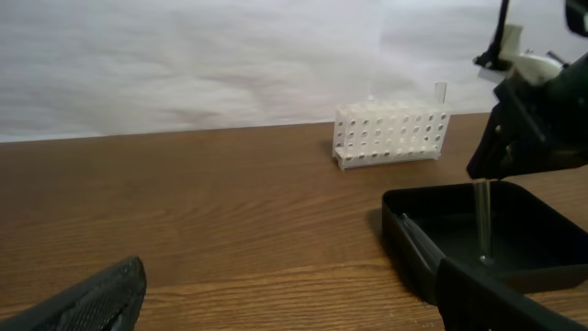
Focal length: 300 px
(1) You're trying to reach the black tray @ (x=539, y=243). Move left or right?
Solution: right
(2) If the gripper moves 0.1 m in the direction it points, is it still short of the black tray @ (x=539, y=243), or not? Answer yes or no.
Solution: Yes
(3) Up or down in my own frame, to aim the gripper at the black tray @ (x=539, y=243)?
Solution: Down
